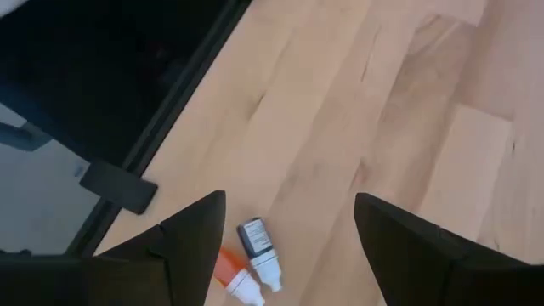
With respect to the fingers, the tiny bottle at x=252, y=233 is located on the left.
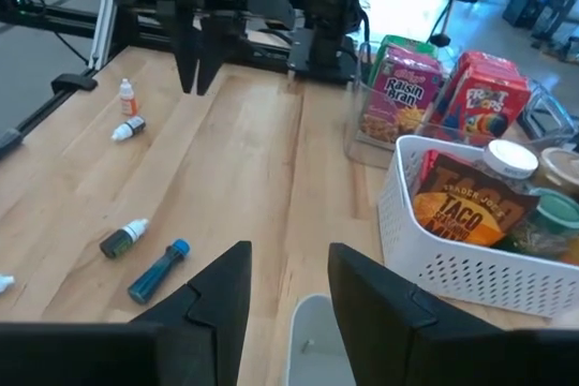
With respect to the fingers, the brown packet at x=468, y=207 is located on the right.
